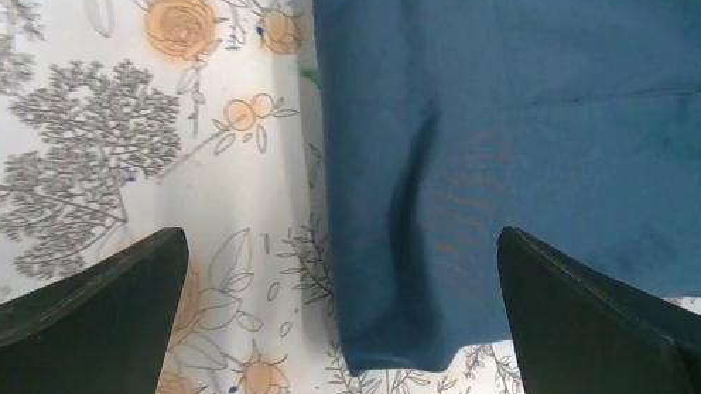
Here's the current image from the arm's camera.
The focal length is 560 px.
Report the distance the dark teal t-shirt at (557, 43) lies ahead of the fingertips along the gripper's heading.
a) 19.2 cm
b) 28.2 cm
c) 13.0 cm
c) 13.0 cm

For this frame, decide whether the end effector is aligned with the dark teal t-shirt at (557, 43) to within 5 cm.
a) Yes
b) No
b) No

